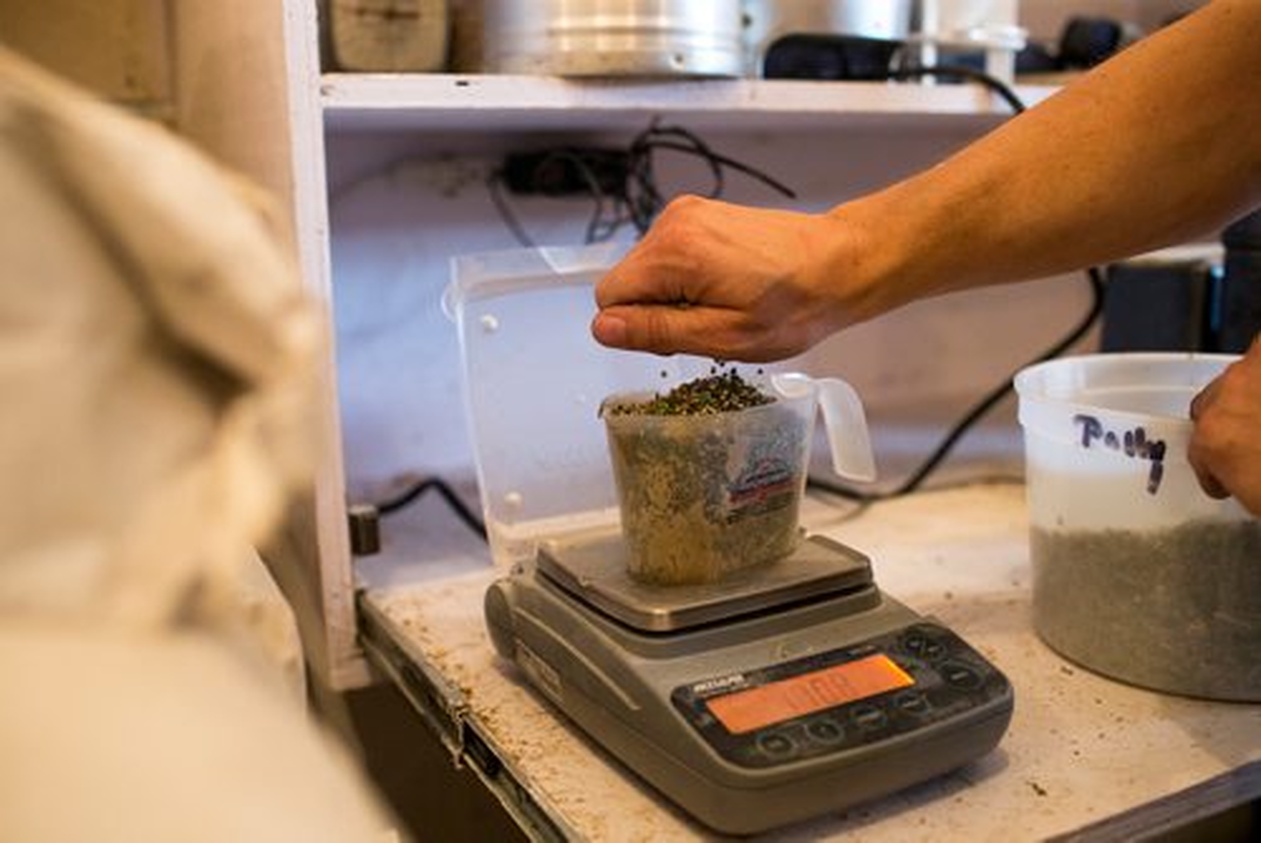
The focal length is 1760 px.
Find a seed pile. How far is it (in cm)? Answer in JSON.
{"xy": [699, 397], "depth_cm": 91.9}
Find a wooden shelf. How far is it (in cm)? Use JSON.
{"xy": [639, 104], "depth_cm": 105.7}
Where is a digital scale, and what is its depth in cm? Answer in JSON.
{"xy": [687, 654], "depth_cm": 85.2}
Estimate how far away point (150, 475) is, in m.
0.594
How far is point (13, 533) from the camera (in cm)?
58.0
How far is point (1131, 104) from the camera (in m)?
0.923
